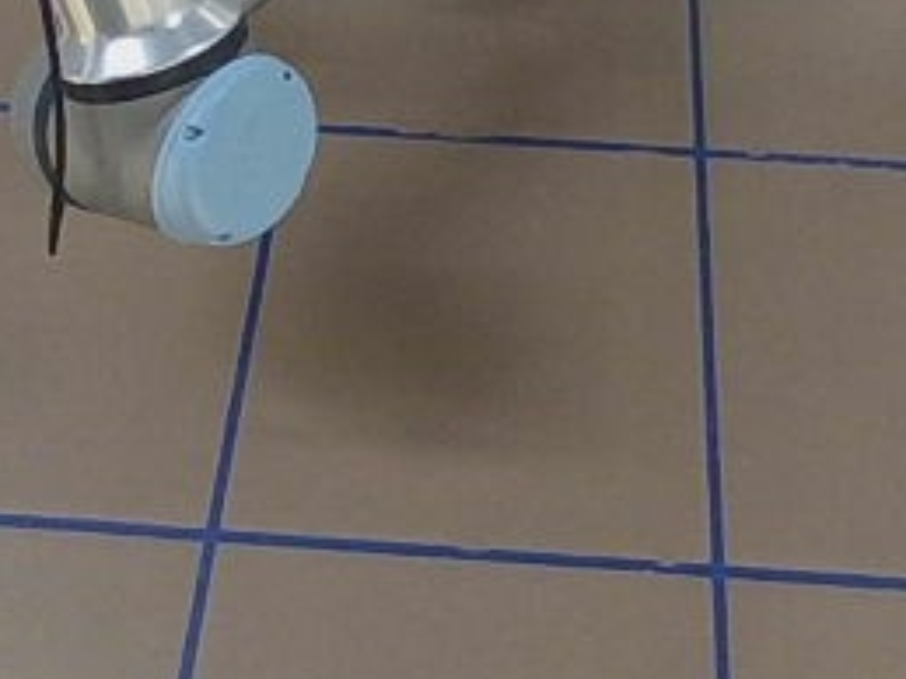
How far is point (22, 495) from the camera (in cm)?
104.0
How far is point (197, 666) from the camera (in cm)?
96.7
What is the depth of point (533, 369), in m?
1.109
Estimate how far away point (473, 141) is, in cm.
124.9
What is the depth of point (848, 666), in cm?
96.7
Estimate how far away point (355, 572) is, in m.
1.007
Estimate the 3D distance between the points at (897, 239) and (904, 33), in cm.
25.2
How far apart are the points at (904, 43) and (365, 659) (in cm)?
79.9
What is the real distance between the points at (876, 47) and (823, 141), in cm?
13.9
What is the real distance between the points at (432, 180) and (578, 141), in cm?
14.7
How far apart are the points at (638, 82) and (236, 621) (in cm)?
63.5
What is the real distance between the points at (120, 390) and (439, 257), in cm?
29.9
